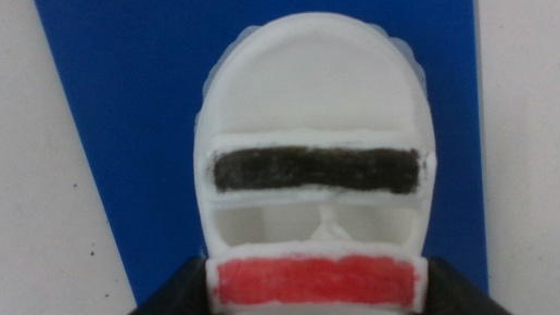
[request] Hey, which is nearer the camera, the mat @ (126, 65) or the shoe @ (314, 97)?
[reply] shoe
[request] Can you tell how far the surface at (438, 112) is from the camera in metres?
[reply] 0.136
[request] Where along the depth axis is the surface at (158, 231), counting from the camera in metres?
[reply] 0.146
